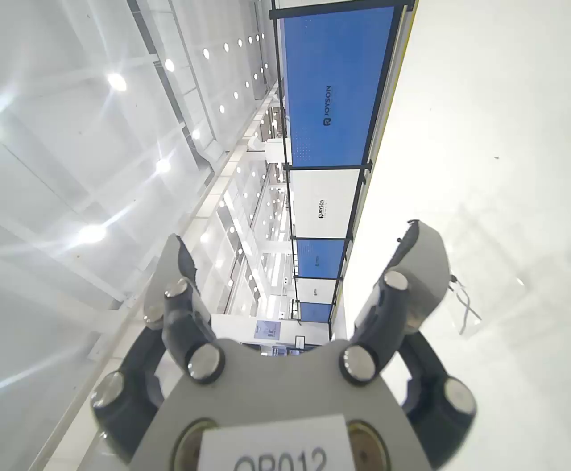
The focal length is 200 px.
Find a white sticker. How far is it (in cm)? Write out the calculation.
Position in the image: (272, 446)
Edges: (200, 442), (349, 442)
Apparent size = 349 − 200 = 149 px
True size ≈ 3.3 cm
Depth = focal length × true size ÷ apparent size = 200 × 3.3 ÷ 149 = 4.4 cm
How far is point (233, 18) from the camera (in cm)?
490.7
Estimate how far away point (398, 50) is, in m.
1.69
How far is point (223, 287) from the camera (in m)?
5.50
